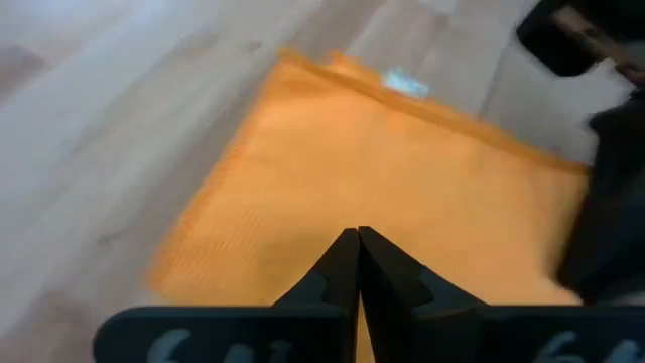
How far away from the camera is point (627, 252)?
0.127 metres

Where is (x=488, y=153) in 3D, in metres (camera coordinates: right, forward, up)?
(0.082, 0.163, 0.016)

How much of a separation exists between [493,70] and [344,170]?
0.135 m

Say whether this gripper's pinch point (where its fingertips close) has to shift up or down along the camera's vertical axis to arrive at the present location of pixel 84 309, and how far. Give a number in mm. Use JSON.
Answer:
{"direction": "down", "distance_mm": 29}

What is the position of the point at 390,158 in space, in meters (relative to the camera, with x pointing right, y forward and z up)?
(0.031, 0.157, 0.013)

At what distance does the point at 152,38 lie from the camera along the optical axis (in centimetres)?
19.8

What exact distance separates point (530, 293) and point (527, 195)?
46 mm

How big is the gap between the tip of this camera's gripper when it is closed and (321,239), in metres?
0.027

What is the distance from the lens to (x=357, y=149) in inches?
6.20

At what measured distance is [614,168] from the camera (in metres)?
0.140

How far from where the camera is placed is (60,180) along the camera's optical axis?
14.9cm

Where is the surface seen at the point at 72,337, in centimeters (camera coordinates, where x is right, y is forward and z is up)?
(-9.4, 12.0, -5.7)

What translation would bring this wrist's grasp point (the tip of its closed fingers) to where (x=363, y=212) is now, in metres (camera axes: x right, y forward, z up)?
(0.006, 0.033, 0.007)

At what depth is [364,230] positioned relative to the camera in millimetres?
103

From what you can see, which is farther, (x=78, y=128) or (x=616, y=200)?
(x=78, y=128)

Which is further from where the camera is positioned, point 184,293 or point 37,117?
point 37,117

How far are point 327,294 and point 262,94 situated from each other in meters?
0.144

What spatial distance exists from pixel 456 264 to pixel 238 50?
170 millimetres

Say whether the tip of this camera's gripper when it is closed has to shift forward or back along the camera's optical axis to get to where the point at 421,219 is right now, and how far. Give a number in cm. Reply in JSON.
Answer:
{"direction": "forward", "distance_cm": 3.4}

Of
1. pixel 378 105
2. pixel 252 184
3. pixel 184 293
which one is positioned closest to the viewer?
pixel 184 293

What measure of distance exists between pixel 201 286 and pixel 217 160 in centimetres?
6.2

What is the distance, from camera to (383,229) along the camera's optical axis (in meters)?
0.139

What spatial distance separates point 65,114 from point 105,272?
0.092 m

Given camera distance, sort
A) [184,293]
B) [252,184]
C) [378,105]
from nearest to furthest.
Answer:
[184,293] < [252,184] < [378,105]

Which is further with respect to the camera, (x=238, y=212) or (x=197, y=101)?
(x=197, y=101)

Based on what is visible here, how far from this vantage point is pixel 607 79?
216mm

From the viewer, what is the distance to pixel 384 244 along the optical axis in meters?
0.090
